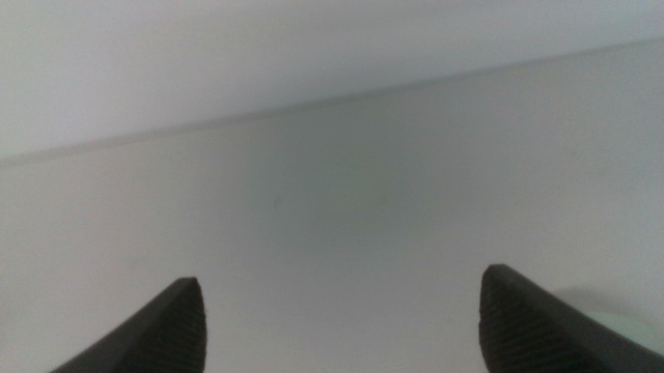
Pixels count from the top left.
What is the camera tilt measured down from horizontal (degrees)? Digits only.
58
